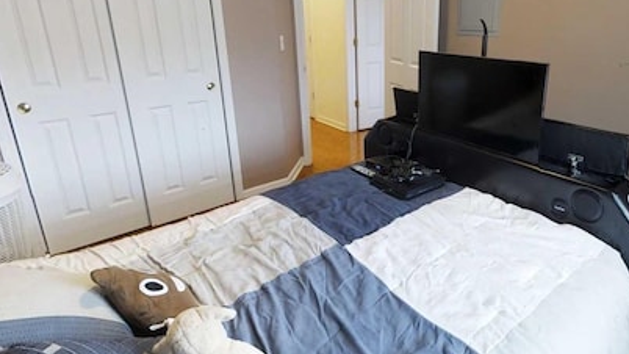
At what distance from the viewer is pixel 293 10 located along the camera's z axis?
3.25 meters

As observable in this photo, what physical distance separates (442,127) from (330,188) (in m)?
0.66

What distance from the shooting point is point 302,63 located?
345cm

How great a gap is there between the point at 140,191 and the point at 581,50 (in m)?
2.87

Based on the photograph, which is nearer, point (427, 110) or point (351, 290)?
point (351, 290)

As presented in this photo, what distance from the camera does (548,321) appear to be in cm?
98

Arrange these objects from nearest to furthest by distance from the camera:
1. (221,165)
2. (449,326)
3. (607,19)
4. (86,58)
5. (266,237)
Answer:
1. (449,326)
2. (266,237)
3. (607,19)
4. (86,58)
5. (221,165)

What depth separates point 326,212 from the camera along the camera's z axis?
161cm

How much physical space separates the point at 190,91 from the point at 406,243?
2012 millimetres

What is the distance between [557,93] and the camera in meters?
2.20

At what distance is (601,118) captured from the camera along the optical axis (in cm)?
201

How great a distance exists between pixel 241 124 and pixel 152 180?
680mm

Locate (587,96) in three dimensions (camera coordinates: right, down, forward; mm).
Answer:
(1579, -459, 2053)

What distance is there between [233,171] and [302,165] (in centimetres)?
84

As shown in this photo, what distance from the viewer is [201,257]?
1.40m

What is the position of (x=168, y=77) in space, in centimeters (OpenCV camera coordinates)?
(-90, -65, 274)

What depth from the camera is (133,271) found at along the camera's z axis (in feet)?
3.99

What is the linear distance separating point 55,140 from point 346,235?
194 centimetres

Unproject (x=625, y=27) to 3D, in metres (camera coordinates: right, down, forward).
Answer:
(1.63, -0.78, 1.79)

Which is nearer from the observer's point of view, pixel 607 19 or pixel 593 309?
pixel 593 309

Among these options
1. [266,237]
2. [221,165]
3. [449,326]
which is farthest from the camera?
[221,165]

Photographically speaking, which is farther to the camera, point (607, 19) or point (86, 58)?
point (86, 58)

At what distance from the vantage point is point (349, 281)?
3.99 feet
